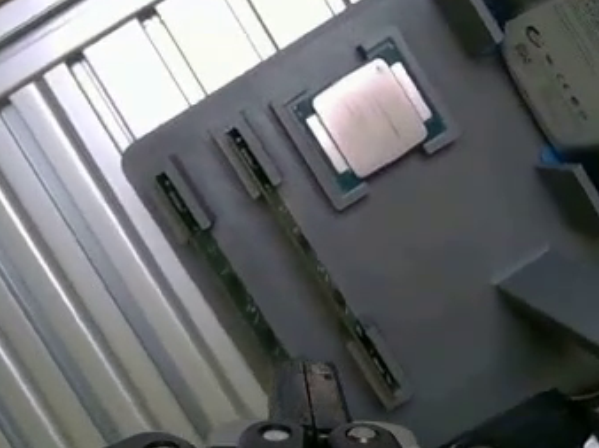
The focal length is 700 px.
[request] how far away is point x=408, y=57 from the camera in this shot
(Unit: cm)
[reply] roughly 30.7 cm
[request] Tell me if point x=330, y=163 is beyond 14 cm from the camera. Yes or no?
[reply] yes
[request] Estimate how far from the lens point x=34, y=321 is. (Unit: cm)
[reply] roughly 32.7 cm
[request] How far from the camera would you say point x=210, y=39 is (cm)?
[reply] roughly 31.9 cm
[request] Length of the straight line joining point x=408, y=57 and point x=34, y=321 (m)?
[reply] roughly 0.212 m
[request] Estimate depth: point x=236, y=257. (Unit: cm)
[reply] roughly 32.3 cm
